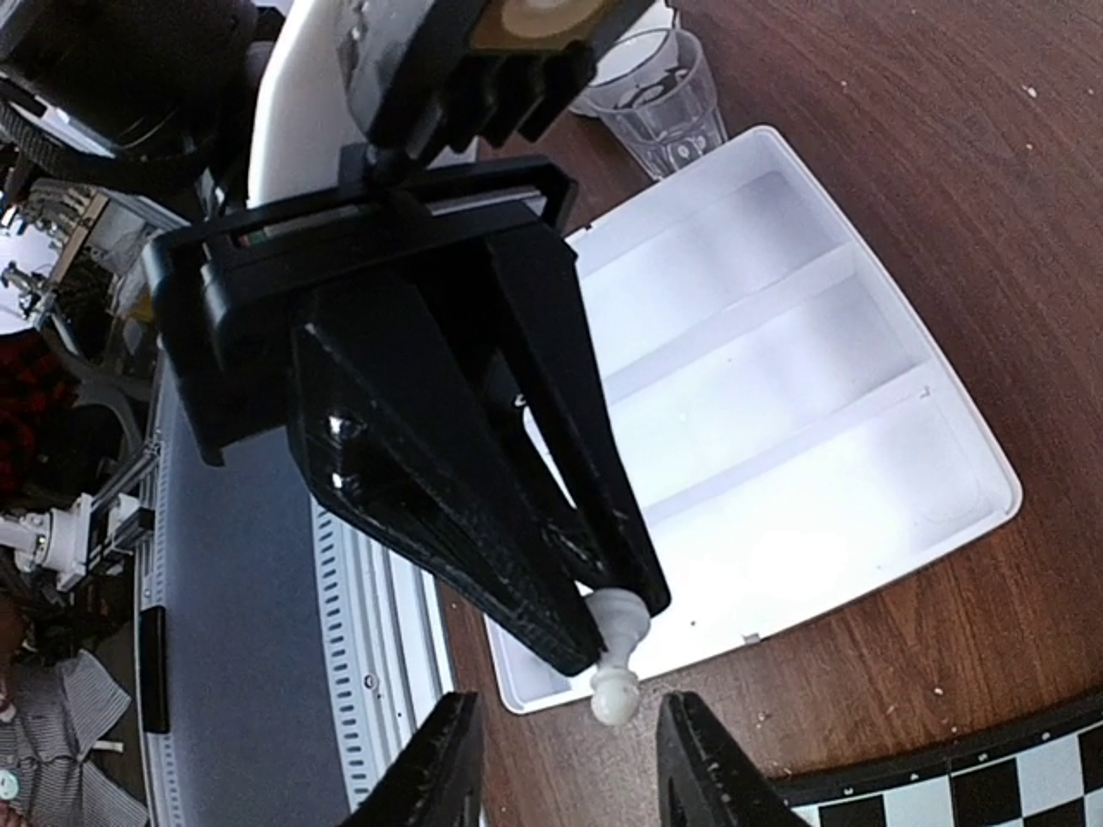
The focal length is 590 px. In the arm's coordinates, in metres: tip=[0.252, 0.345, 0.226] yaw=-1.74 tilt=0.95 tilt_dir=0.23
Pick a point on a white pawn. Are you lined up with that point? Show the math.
White pawn: at (623, 619)
Where the gripper would land if it went straight down: (773, 672)
Offset right in the picture: about 0.008 m, ignoring height (the point only appears left of the landing spot because of the viewpoint)
Offset up in the picture: about 0.019 m
Picture right, in the arm's axes = (cos(yaw), sin(yaw)) = (cos(-1.74), sin(-1.74)) = (-0.168, -0.986)
Picture up, in the arm's axes = (-sin(yaw), cos(yaw)) = (0.986, -0.168)
Move = offset right * picture right + offset up * picture up = 0.008 * (-0.168, -0.986) + 0.019 * (0.986, -0.168) = (0.017, -0.011) m
New position = tip + move = (0.252, 0.345) + (0.017, -0.011) = (0.269, 0.334) m
Length of the move = sqrt(0.017^2 + (-0.011)^2) = 0.02025 m
Lined up (within 0.02 m)? 0.02025 >= 0.02, so no
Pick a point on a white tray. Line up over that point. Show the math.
White tray: at (810, 452)
Where the gripper would land if it went straight down: (773, 672)
Offset right in the picture: about 0.033 m
Offset up in the picture: about 0.110 m
Picture right, in the arm's axes = (cos(yaw), sin(yaw)) = (cos(-1.74), sin(-1.74)) = (-0.168, -0.986)
Picture up, in the arm's axes = (-sin(yaw), cos(yaw)) = (0.986, -0.168)
Move = offset right * picture right + offset up * picture up = 0.033 * (-0.168, -0.986) + 0.110 * (0.986, -0.168) = (0.103, -0.051) m
New position = tip + move = (0.252, 0.345) + (0.103, -0.051) = (0.355, 0.294) m
Length of the move = sqrt(0.103^2 + (-0.051)^2) = 0.115 m
Lined up to begin with (within 0.02 m)? 0.115 >= 0.02, so no
